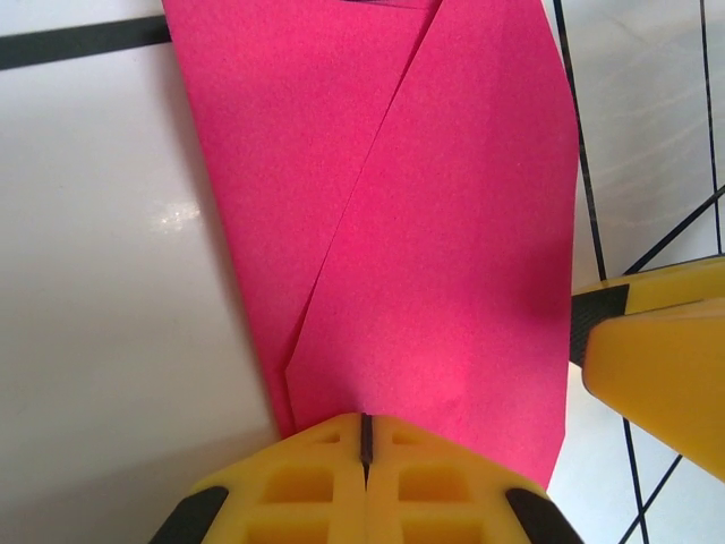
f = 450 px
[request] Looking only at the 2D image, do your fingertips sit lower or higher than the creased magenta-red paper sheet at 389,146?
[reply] In the 2D image, the fingertips appear lower than the creased magenta-red paper sheet at 389,146.
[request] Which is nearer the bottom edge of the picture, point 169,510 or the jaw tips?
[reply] Point 169,510 is nearer the bottom of the picture than the jaw tips.
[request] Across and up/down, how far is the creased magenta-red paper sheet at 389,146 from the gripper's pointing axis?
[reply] To line the gripper up with the creased magenta-red paper sheet at 389,146 in its own frame, it should move 0.4 cm right and 5.5 cm up.
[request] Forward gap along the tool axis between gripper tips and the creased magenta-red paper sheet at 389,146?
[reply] Measured along the approach axis, the fingertips are short of the creased magenta-red paper sheet at 389,146 by 2.5 cm.
